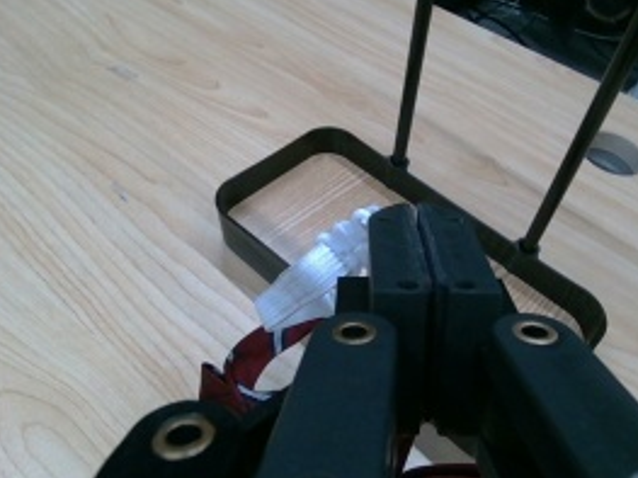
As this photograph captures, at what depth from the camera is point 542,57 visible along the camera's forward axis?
0.448 m

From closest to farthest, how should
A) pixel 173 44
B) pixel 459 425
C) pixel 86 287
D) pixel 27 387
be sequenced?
1. pixel 459 425
2. pixel 27 387
3. pixel 86 287
4. pixel 173 44

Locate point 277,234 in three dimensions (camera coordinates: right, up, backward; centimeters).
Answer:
(-2.2, 0.3, -29.8)

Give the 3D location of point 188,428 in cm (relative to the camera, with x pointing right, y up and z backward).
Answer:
(-1.5, -2.2, -6.3)

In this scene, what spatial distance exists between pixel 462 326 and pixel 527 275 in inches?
8.62

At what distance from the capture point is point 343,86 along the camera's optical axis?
1.328ft

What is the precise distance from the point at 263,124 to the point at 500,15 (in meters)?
1.682

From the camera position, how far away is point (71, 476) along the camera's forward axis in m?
0.226

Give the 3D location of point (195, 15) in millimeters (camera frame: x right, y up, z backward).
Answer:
(-105, 192, -460)

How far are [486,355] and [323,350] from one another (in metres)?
0.024

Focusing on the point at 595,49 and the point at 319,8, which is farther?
the point at 595,49

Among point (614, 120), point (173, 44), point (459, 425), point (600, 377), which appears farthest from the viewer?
point (173, 44)

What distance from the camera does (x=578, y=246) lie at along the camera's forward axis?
31.2cm

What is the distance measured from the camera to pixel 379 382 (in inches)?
2.51

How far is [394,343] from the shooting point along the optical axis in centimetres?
7.1

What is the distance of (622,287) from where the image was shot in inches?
11.54

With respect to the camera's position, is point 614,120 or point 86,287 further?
point 614,120

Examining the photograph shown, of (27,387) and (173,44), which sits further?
(173,44)

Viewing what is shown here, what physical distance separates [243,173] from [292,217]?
0.120ft

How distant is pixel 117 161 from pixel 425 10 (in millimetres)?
212

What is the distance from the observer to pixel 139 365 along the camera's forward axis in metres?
0.257

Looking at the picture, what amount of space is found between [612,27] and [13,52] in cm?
188.6

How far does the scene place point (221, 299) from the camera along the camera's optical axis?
28.1 cm
